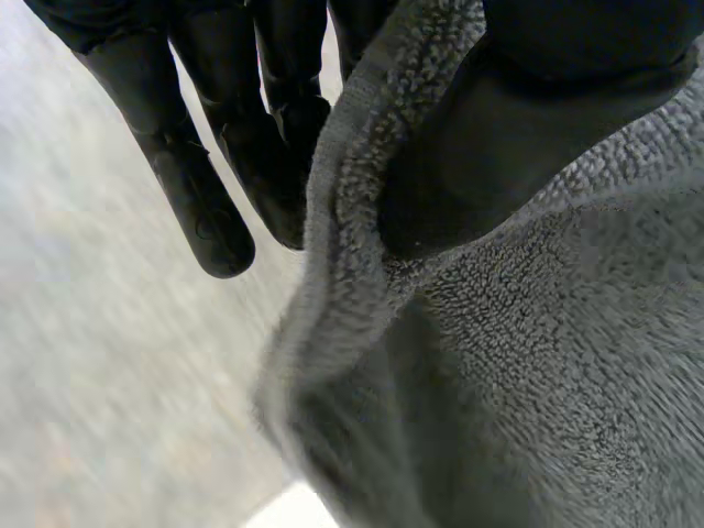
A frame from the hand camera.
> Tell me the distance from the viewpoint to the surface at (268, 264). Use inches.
I'd estimate 22.9 inches.
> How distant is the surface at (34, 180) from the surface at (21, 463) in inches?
The distance is about 11.8 inches.
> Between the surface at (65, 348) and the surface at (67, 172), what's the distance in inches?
Just about 7.8 inches.
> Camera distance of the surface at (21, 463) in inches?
17.5 inches or so.
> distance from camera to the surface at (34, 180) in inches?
I'd say 18.6 inches.
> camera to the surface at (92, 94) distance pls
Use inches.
That's 19.9 inches.
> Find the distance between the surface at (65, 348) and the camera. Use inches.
Roughly 18.5 inches from the viewpoint.
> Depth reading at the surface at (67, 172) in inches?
19.2 inches from the camera.
